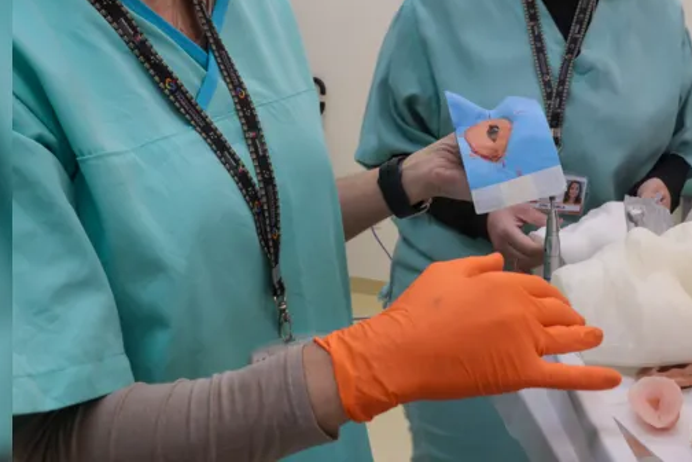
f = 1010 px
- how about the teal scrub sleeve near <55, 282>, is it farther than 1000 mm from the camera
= No
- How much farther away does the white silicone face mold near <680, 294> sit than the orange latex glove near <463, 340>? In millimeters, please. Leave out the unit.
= 129
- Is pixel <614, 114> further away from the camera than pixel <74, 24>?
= Yes
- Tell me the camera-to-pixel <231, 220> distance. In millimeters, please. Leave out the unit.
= 825
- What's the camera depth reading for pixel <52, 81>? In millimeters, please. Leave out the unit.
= 723
